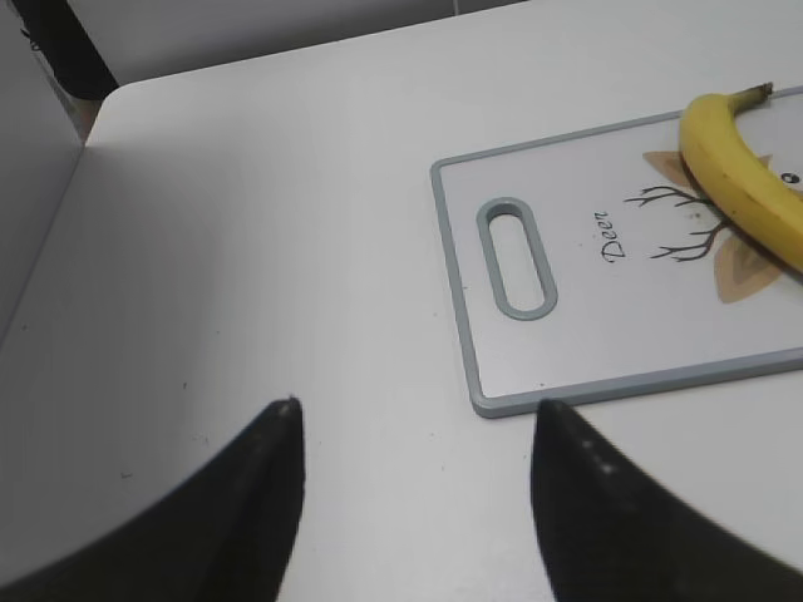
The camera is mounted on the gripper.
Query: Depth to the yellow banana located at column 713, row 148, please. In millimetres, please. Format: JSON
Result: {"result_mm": 395}
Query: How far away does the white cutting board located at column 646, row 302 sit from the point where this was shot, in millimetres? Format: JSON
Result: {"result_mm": 380}
